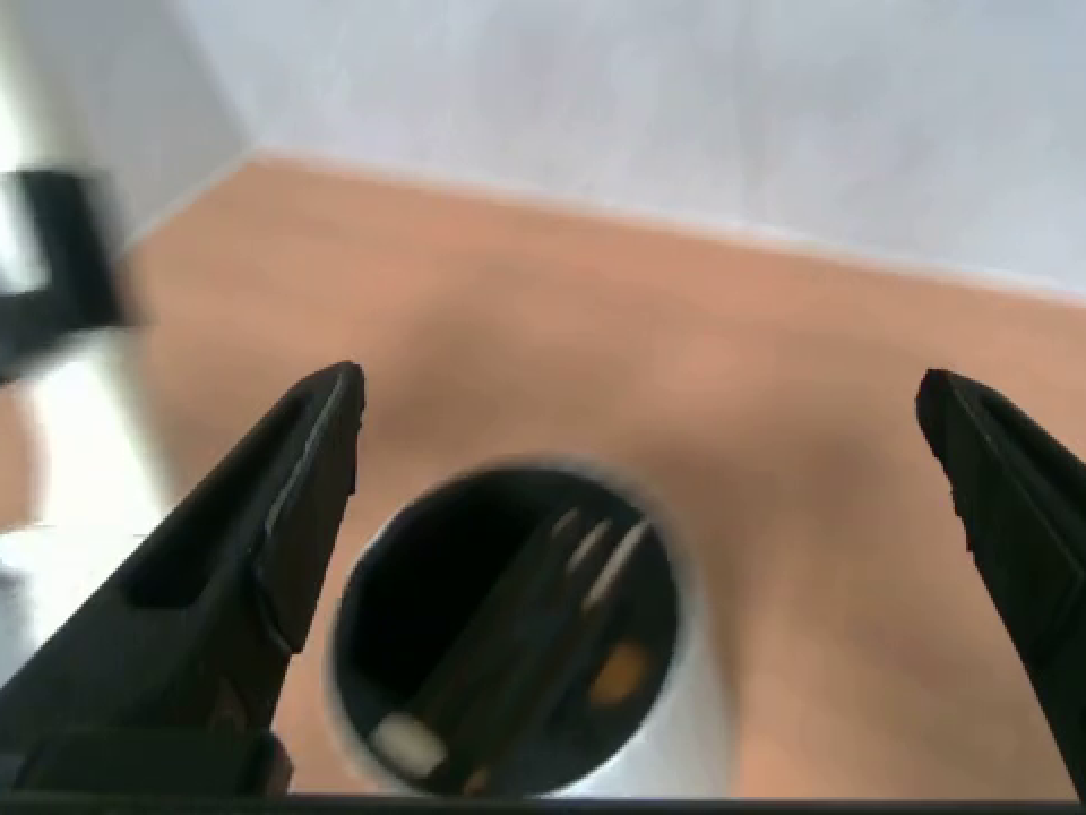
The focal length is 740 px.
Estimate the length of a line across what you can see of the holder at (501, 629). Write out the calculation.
True size ≈ 14.7 cm
Edge pixels: (335, 629), (709, 629)
Size in pixels = 709 − 335 = 374 px
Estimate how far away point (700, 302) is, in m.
0.69
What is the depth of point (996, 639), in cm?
43.6
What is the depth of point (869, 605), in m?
0.47
